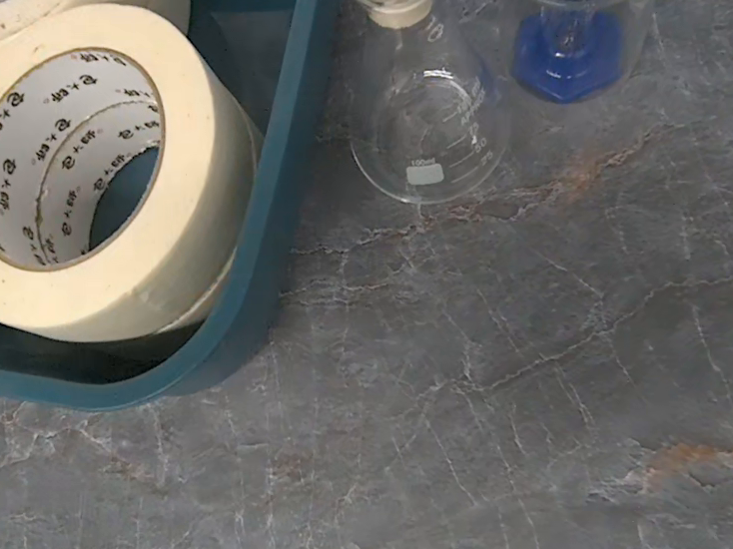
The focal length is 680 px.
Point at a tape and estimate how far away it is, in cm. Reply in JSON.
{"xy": [73, 183], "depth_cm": 29.0}
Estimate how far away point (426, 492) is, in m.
0.24
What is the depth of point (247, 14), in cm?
33.1
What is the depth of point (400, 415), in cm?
25.5
